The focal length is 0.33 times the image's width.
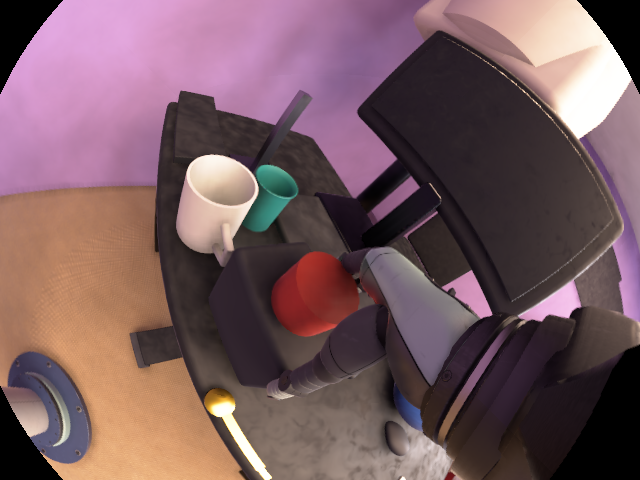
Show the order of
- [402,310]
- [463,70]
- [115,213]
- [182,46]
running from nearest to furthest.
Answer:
[402,310]
[463,70]
[182,46]
[115,213]

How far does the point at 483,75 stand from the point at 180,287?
2.288ft

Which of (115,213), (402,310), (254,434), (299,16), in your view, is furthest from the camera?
(115,213)

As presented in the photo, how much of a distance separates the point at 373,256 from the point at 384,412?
379 millimetres

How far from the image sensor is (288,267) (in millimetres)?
194

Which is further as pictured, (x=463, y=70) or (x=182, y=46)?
(x=182, y=46)

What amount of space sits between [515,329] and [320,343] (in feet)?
0.496

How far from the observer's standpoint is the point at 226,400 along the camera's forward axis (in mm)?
182

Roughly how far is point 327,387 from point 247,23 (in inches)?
47.74

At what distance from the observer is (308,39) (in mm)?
695

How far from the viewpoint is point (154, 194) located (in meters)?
0.996

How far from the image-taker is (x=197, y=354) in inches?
8.04

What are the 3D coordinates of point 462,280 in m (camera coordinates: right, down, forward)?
(1.448, 0.412, 1.790)

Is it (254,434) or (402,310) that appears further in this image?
(254,434)

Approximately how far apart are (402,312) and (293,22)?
1138 mm

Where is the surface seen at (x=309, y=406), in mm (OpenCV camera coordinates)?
(-15, 245, 244)

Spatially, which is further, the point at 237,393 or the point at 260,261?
the point at 237,393

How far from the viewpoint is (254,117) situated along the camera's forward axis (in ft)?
3.314

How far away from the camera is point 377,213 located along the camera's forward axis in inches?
96.69

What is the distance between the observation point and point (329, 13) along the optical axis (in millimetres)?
581

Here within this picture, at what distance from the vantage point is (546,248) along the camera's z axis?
0.234m

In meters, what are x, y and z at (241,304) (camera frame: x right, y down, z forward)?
(-0.067, 0.055, 0.167)

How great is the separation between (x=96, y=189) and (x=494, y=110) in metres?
1.734
